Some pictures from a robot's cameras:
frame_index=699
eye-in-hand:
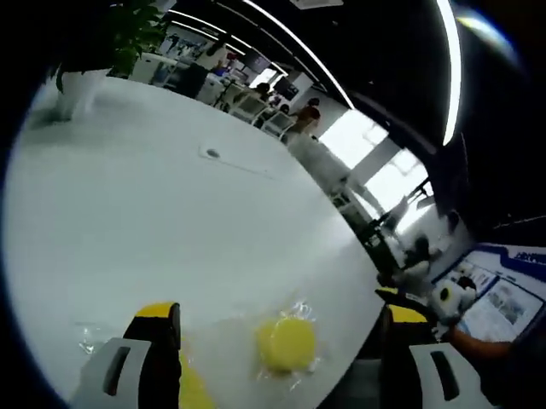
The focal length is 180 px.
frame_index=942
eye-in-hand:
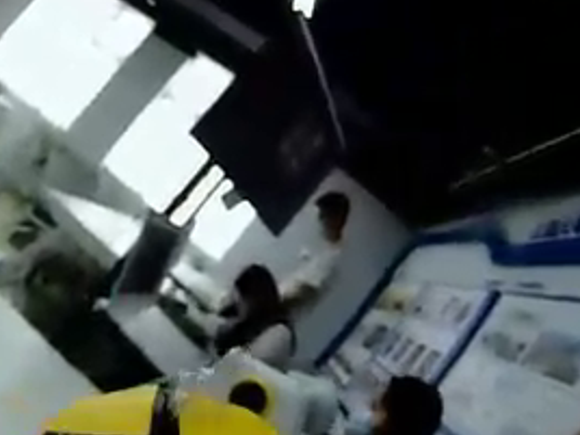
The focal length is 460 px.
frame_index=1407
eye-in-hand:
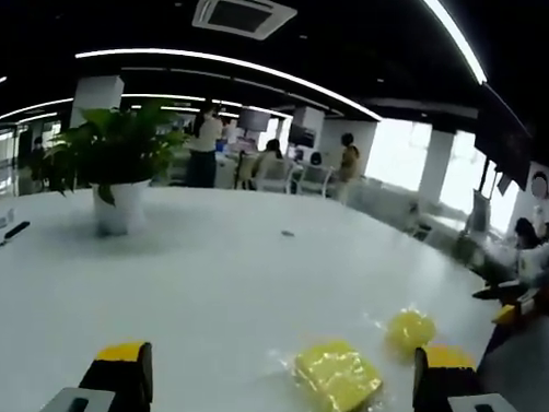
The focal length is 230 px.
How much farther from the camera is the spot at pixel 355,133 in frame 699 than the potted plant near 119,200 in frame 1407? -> 4.06m
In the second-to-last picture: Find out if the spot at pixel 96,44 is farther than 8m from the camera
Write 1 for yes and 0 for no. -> 0
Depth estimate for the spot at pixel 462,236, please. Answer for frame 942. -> Approx. 3.62m
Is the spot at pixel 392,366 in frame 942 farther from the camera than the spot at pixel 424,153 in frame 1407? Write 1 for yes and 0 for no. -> 0
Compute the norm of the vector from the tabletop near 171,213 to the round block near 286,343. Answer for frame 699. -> Approx. 0.24m
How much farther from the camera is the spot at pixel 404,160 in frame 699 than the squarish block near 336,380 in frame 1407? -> 3.52m
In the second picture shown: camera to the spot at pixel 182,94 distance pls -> Approx. 4.74m
